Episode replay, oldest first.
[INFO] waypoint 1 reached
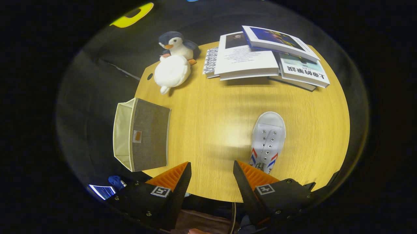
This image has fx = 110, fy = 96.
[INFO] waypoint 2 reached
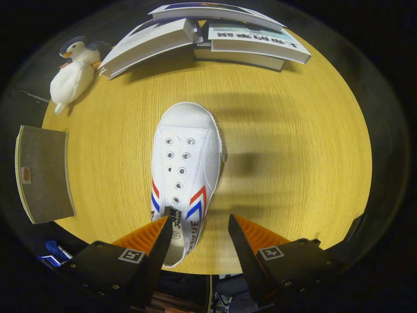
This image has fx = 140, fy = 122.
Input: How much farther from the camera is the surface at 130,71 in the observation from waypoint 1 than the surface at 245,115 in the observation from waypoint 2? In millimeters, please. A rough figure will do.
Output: 506 millimeters
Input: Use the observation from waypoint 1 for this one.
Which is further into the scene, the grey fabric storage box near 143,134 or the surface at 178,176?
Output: The grey fabric storage box near 143,134
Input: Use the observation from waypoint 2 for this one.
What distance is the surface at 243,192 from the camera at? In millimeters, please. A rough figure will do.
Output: 200 millimeters
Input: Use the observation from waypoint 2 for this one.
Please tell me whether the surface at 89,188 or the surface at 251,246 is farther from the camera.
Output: The surface at 89,188
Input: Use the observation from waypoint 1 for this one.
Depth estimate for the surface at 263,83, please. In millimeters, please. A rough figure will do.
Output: 308 millimeters
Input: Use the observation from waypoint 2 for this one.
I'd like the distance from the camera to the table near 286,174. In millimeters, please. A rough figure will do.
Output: 197 millimeters
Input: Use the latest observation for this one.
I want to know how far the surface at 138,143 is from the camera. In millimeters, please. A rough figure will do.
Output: 215 millimeters
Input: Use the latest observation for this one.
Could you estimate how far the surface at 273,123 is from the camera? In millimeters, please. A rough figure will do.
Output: 205 millimeters
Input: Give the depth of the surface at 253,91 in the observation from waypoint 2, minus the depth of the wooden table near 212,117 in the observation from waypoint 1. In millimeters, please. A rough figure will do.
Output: -133 millimeters
